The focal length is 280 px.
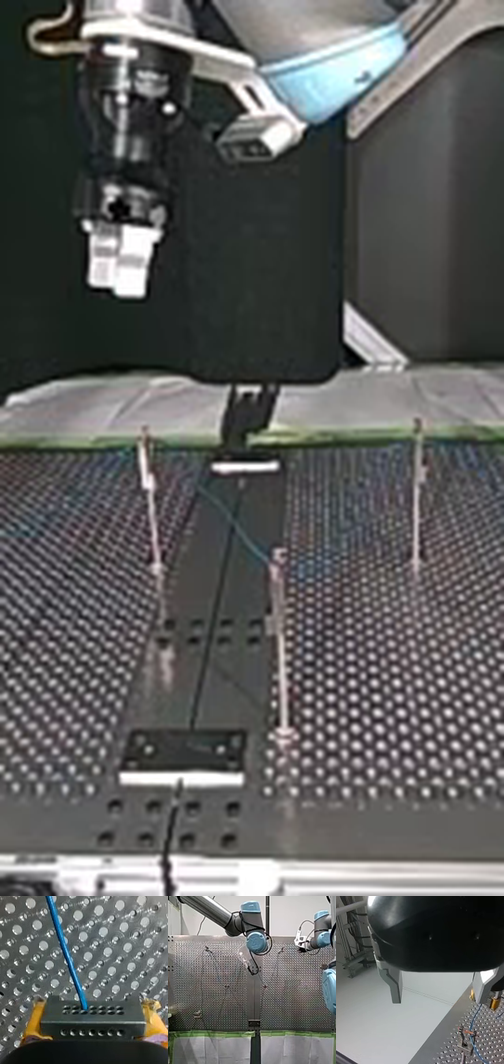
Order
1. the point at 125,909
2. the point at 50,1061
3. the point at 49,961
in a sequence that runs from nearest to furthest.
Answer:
1. the point at 50,1061
2. the point at 125,909
3. the point at 49,961

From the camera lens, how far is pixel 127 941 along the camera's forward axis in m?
0.268

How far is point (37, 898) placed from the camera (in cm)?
26.0

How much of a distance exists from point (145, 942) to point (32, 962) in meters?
0.113

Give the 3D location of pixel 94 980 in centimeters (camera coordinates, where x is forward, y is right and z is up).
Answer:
(28.2, 1.0, 0.0)

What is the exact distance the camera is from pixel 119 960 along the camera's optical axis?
0.276 m

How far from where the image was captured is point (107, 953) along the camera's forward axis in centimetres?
27.3

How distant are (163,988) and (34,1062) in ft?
0.733

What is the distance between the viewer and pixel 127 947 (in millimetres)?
270

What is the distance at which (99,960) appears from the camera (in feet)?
0.905

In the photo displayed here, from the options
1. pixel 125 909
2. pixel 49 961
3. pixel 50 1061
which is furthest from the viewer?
pixel 49 961

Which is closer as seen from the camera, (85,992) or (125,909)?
(125,909)

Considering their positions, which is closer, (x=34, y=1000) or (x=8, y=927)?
(x=8, y=927)

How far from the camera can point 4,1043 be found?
311mm

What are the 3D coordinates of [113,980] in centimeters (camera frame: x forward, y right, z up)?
(28.1, 3.0, 0.0)

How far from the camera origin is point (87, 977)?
282 mm

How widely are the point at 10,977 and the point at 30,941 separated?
0.043 metres

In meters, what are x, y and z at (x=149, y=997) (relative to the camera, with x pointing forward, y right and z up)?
(0.286, 0.068, -0.018)

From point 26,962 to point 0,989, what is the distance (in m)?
0.041

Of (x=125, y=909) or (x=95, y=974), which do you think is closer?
(x=125, y=909)

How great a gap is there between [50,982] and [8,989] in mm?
44

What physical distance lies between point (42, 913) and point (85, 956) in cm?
5.8

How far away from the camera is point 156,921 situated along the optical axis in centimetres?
26.1
